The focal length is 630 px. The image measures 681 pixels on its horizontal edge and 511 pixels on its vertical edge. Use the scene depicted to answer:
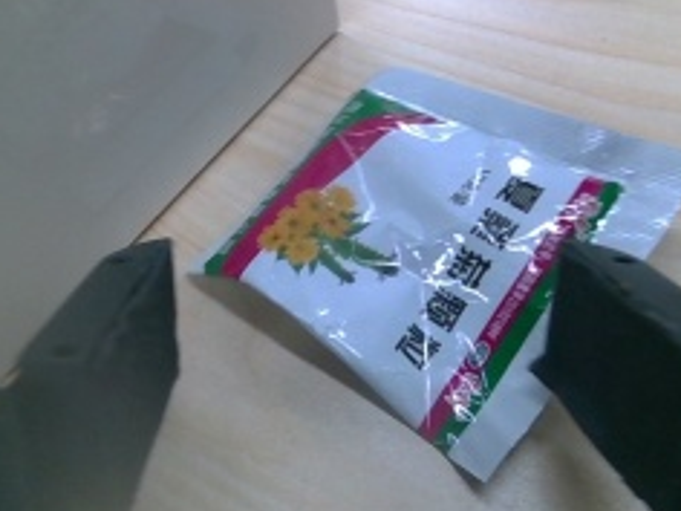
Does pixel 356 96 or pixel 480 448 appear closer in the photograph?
pixel 480 448

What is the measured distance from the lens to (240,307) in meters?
0.135

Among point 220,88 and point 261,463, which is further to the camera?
point 220,88

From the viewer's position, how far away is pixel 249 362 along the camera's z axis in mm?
128

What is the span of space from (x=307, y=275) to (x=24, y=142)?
0.193 ft

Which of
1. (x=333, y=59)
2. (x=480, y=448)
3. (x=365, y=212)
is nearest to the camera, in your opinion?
(x=480, y=448)

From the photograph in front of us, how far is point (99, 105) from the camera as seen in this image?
12.2 cm

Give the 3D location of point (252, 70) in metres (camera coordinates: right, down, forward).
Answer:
(-0.022, -0.046, 0.154)

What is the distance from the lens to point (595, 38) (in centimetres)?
16.4

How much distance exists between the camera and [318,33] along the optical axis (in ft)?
0.561

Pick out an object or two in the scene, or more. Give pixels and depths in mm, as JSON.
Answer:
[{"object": "foil sachet", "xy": [448, 275], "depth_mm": 121}]

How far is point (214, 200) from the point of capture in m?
0.152

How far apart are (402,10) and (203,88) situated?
0.071m

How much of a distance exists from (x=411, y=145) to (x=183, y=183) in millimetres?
56

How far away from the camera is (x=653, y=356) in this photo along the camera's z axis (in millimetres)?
72

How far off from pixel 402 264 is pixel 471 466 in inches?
1.54

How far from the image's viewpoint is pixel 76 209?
128 mm

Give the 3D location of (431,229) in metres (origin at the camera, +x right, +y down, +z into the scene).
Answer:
(0.018, -0.005, 0.126)
